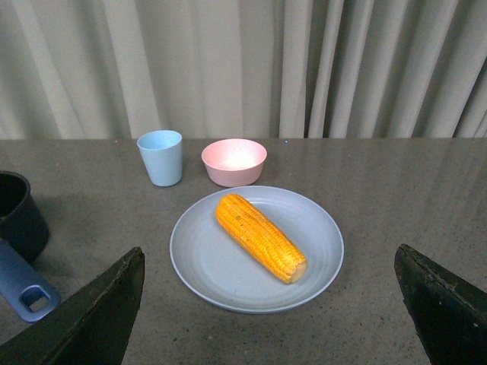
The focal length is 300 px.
**Question:** In the left-right direction, how far is the corn from the fingers?
**Answer:** Left: 0.2 in

**Question:** What's the approach distance from the fingertips to the plate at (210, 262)?
**Answer:** About 8.4 in

**Question:** What is the depth gap between the gripper fingertips and the corn, along the approach direction only?
**Answer:** About 9.3 in

**Question:** Check whether the plate lies right of the TCP. Answer yes or no.
**Answer:** No

